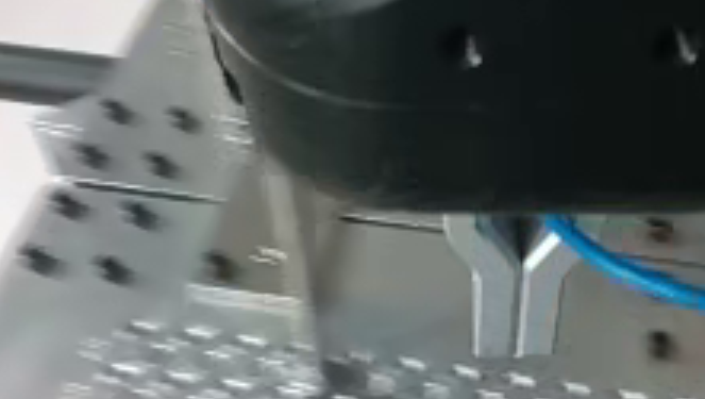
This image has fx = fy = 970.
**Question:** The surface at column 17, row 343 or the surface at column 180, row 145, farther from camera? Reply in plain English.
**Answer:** The surface at column 180, row 145 is the more distant one.

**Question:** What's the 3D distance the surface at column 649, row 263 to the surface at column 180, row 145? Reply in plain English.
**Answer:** That's roughly 0.207 meters.

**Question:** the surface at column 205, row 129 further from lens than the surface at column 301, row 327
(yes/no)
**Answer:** yes

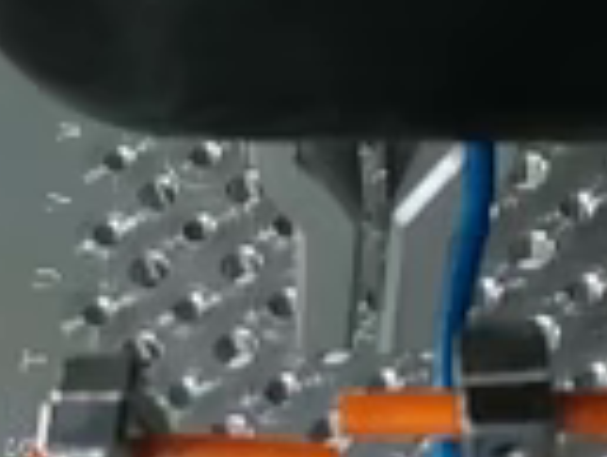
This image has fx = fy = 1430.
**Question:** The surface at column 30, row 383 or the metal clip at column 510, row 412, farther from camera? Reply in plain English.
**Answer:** The surface at column 30, row 383 is the more distant one.

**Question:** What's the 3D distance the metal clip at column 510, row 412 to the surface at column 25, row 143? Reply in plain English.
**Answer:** That's roughly 0.249 meters.

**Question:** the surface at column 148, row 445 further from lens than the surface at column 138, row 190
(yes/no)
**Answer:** no

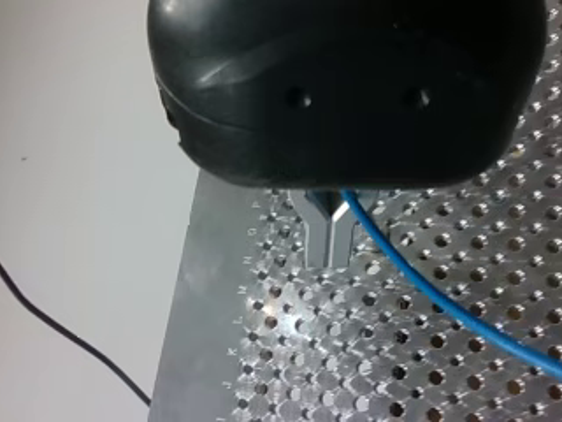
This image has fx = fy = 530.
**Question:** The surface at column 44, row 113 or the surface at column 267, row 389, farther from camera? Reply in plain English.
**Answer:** The surface at column 44, row 113 is the more distant one.

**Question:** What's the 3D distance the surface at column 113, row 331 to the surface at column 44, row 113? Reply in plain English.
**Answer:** That's roughly 0.220 meters.

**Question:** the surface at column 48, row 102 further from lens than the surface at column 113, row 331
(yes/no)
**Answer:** yes

